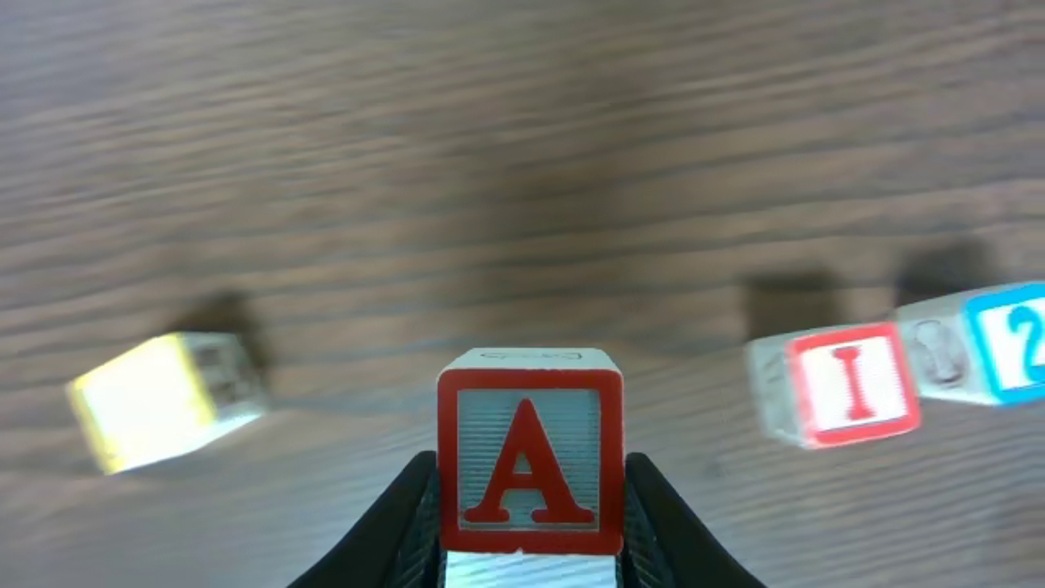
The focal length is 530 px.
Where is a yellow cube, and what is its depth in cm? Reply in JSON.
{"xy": [155, 400], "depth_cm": 14.9}
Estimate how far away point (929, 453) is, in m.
0.168
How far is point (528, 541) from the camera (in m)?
0.085
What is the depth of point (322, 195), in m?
0.186
